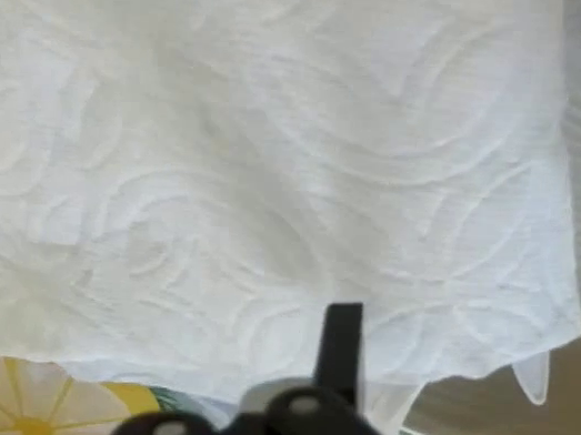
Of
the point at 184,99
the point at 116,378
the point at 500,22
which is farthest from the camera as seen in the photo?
the point at 116,378

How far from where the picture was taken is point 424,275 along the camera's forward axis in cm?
15.8

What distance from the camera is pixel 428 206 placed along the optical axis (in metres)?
0.15

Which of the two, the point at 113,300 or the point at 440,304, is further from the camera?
the point at 113,300

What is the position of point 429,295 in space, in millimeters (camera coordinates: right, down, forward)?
(28, 16, 160)

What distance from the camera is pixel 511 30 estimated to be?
0.421ft

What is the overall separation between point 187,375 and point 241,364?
0.70 inches

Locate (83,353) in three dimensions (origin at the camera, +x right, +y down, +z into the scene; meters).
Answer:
(-0.051, 0.034, 0.210)

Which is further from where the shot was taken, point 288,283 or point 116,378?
point 116,378

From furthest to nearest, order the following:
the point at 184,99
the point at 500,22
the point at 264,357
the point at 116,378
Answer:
the point at 116,378
the point at 264,357
the point at 184,99
the point at 500,22

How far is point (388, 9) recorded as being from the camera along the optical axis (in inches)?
5.25

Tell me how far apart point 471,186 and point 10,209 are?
4.37 inches

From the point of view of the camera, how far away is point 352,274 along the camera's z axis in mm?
163

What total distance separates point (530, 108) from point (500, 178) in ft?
0.05

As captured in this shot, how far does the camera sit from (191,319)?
0.619 ft

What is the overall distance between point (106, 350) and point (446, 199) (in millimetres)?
100

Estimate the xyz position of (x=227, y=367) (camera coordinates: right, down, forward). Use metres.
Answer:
(-0.014, 0.035, 0.193)

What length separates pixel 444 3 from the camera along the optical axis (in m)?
0.13

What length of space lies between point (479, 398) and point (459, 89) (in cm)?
9.8

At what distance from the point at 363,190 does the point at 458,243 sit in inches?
0.81

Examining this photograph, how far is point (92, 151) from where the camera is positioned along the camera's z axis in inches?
6.92

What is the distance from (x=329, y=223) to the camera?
159mm

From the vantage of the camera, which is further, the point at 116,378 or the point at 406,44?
the point at 116,378
